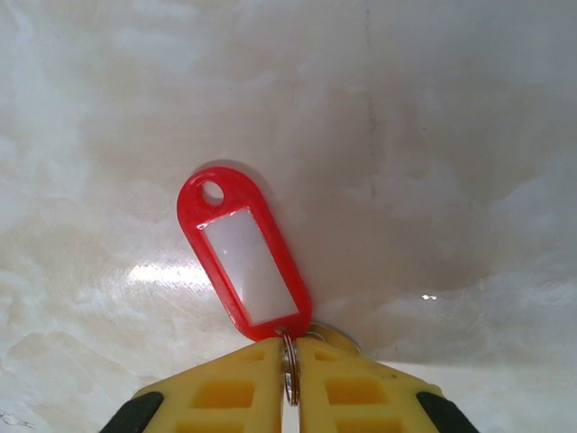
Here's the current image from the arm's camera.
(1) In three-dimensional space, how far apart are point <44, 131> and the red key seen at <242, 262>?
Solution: 2.3 inches
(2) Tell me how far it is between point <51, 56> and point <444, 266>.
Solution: 4.0 inches
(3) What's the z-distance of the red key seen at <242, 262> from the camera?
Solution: 3.6 inches
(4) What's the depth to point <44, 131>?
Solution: 3.4 inches
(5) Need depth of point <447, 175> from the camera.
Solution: 2.9 inches
